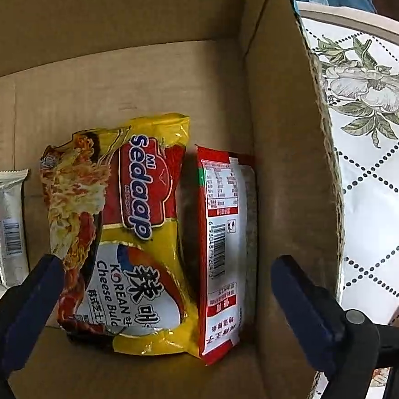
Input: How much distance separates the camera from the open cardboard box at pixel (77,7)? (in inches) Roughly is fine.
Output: About 5 inches.
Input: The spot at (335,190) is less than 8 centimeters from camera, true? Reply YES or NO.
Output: NO
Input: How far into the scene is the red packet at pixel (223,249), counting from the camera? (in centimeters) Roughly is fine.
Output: Looks like 17 centimeters.
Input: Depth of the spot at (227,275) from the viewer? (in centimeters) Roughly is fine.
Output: Roughly 18 centimeters.
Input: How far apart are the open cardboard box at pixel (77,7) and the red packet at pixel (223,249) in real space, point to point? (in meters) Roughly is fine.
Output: My estimate is 0.18 meters.
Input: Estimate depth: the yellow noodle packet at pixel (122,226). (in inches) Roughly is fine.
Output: It's about 7 inches away.
